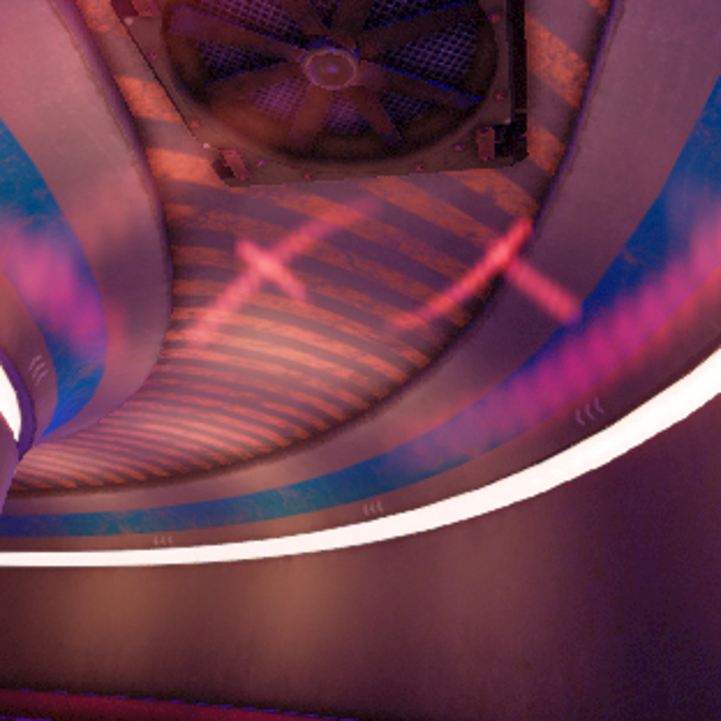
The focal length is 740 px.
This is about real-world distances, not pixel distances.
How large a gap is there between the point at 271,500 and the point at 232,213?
2232 cm

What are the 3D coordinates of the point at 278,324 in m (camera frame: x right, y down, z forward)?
(-2.44, -1.22, 22.47)

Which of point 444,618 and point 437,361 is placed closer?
point 437,361

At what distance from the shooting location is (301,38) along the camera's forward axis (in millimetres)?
10916

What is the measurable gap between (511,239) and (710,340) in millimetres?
4838

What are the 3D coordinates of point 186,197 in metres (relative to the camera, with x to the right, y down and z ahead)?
(-3.72, -3.58, 15.71)

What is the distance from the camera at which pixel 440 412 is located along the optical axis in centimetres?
2456

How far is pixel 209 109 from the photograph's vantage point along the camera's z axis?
1230 cm

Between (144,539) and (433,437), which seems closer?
(433,437)

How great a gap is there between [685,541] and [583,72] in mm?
9258

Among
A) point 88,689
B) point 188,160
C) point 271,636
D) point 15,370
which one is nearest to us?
point 188,160

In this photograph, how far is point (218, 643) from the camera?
38085mm

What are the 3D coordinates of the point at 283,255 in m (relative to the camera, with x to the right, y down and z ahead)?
(-1.91, -2.74, 18.42)

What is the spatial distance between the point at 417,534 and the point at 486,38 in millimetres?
21351

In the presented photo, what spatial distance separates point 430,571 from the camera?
27.5 metres

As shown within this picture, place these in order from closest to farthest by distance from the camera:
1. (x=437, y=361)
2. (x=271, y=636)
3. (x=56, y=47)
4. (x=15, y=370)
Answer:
(x=56, y=47) < (x=15, y=370) < (x=437, y=361) < (x=271, y=636)

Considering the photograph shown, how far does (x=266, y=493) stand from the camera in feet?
119

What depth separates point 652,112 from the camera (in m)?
10.8

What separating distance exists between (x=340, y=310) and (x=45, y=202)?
9.45 metres

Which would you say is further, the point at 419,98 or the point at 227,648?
the point at 227,648

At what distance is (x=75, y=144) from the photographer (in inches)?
496

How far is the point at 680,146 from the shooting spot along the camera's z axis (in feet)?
36.8

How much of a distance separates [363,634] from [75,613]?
2153 centimetres
